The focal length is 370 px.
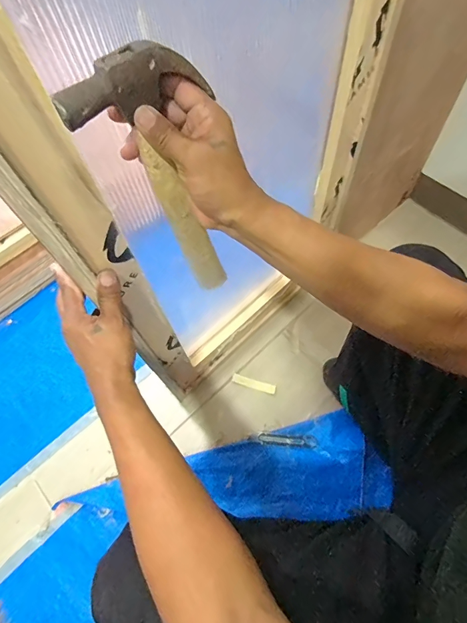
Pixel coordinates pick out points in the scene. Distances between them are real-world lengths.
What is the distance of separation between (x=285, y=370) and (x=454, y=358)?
24.21 inches

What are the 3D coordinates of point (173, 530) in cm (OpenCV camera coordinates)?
(-5.0, 18.3, 31.0)

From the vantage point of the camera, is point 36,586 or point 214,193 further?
point 36,586

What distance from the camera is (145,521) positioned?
320 millimetres

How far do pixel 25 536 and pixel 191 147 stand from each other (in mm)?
936

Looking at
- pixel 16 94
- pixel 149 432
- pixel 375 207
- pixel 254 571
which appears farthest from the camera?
pixel 375 207

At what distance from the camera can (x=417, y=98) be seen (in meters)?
0.83

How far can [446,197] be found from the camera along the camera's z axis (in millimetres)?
1035

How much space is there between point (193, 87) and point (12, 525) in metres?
0.97

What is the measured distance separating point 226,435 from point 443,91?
932 mm

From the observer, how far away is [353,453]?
83.5cm

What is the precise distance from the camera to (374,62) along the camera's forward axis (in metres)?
0.54

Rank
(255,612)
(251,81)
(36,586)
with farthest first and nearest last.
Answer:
(36,586) → (251,81) → (255,612)

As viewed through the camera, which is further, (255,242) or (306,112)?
(306,112)

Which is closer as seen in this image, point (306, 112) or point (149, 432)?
point (149, 432)

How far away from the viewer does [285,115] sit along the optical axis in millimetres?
710

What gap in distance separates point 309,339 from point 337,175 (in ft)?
1.35

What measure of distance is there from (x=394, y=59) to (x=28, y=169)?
74.6 centimetres

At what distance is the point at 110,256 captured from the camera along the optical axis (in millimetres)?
421

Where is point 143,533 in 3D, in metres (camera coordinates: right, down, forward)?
(-0.077, 0.190, 0.319)

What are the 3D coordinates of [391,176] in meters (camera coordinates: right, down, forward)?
(0.441, -0.376, 1.036)

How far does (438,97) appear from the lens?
0.85 metres

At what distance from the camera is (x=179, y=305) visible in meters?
1.01
